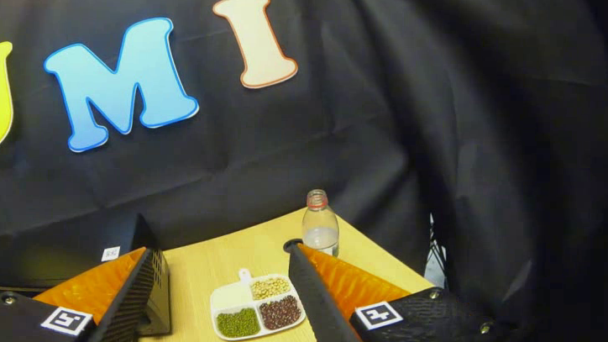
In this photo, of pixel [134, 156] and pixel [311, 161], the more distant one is pixel [311, 161].
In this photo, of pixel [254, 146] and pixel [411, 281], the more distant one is pixel [254, 146].
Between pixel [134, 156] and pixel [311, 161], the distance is 43.5 cm.
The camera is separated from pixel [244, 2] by 52.6 cm.
